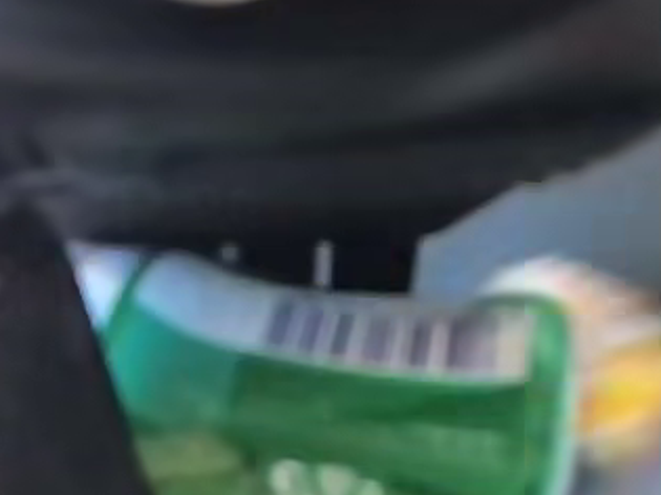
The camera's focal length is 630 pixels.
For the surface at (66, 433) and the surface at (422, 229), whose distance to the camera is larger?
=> surface at (422, 229)
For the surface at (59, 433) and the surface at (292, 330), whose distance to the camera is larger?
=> surface at (292, 330)
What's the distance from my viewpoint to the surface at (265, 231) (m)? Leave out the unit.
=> 0.072
